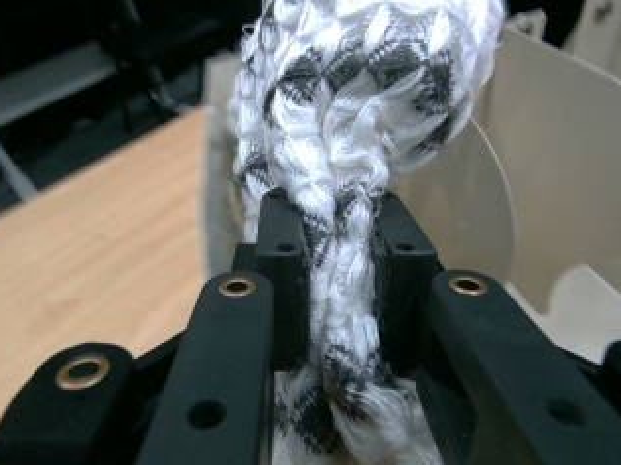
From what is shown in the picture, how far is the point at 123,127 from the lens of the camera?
6.708 feet

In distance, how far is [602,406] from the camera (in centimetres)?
5.2

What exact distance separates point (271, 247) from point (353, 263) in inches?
0.77

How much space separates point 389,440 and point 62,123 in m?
2.383

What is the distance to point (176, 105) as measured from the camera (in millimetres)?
2070

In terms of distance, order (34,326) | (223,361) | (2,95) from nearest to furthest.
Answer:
(223,361) → (34,326) → (2,95)

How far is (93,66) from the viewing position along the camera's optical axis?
6.003ft

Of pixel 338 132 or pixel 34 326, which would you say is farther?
pixel 34 326

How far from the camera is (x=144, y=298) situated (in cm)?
31.5

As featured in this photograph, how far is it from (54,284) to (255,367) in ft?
1.130

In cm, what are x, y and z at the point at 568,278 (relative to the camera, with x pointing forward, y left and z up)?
(28.3, -16.8, -3.0)

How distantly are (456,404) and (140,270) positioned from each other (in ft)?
1.011

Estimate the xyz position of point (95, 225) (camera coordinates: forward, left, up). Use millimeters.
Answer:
(388, 199, 6)

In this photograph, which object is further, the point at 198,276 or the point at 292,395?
the point at 198,276

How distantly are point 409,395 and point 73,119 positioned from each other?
240.4cm

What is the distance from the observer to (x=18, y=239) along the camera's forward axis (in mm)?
389

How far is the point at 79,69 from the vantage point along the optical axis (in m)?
1.805

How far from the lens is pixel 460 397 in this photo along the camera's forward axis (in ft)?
0.243

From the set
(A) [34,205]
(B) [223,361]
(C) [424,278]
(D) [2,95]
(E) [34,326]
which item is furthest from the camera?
(D) [2,95]

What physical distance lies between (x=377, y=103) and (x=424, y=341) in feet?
0.170

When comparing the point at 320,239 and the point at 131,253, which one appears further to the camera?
the point at 131,253

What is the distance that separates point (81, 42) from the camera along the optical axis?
185.3cm

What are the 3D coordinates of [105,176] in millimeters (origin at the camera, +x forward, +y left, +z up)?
(451, 220, 60)
